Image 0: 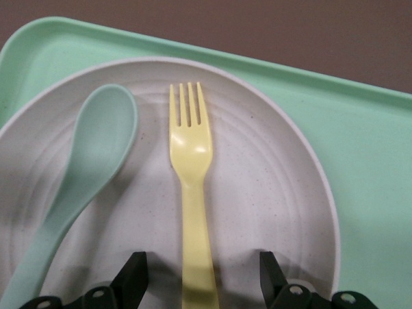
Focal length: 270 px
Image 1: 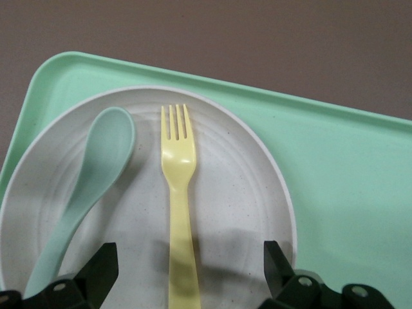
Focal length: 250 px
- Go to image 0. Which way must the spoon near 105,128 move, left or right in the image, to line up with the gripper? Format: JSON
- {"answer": "right"}
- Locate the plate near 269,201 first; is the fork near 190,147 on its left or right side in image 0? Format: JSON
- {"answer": "left"}
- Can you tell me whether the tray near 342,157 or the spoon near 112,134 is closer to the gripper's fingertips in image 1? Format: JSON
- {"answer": "spoon"}
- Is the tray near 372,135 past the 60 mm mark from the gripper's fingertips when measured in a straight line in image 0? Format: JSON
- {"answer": true}
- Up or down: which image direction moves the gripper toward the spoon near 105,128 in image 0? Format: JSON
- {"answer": "up"}
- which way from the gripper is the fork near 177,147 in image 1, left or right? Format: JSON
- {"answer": "left"}
